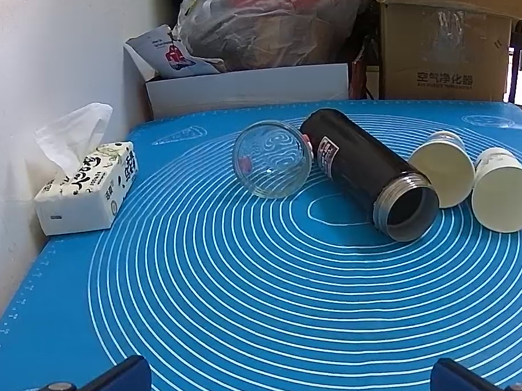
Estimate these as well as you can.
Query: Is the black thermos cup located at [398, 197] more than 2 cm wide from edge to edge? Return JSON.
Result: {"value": true}
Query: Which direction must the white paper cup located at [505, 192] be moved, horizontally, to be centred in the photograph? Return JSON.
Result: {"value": "left"}
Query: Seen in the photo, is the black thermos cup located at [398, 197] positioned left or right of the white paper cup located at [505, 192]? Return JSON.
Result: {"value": "left"}
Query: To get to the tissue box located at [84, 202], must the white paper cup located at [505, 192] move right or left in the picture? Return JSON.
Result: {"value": "left"}
